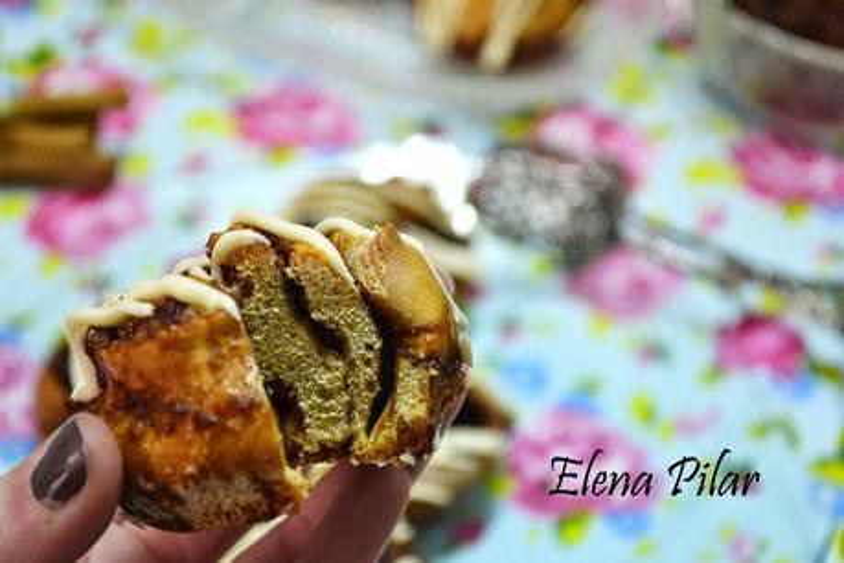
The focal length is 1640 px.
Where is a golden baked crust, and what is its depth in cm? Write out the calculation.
Location: (267, 368)
Edge pixels: (105, 420), (455, 310)
Span in the image = sqrt((455 - 105)**2 + (420 - 310)**2) = 367 px
Actual span ~ 5.8 cm
Depth = focal length * actual span / span in the image = 1640 * 5.8 / 367 = 25.9 cm
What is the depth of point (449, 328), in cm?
26.6
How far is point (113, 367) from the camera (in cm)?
25.5
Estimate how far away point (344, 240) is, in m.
0.269
